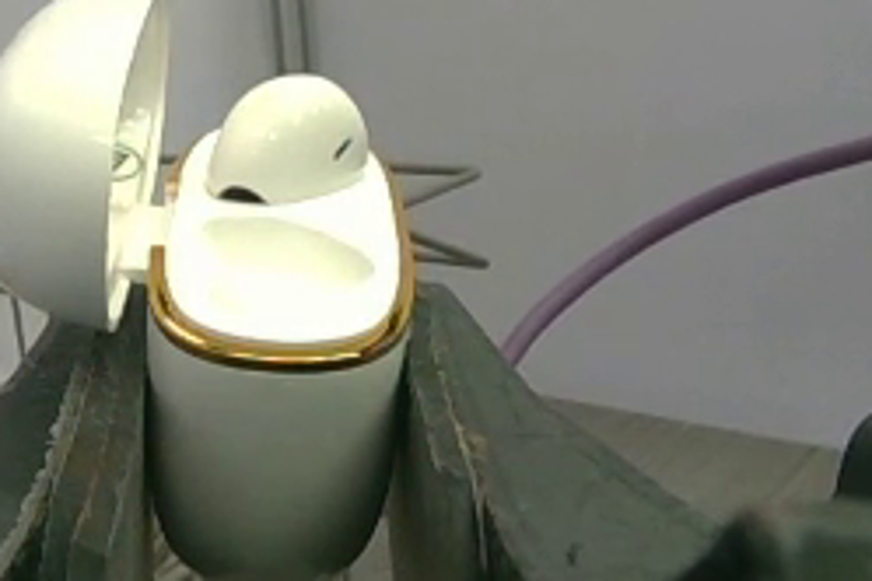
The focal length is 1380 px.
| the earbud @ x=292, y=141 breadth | 1.4cm |
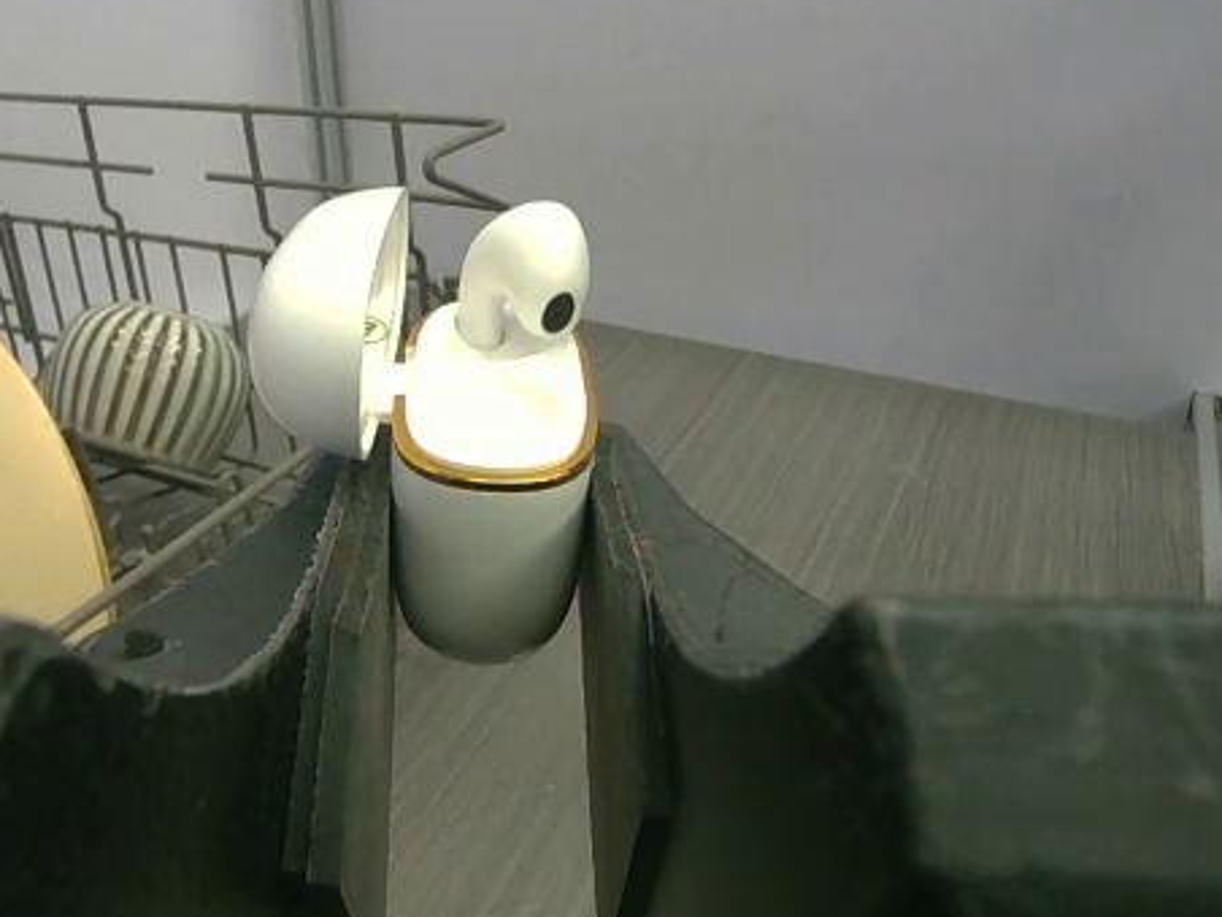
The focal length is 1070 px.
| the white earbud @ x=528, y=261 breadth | 1.6cm |
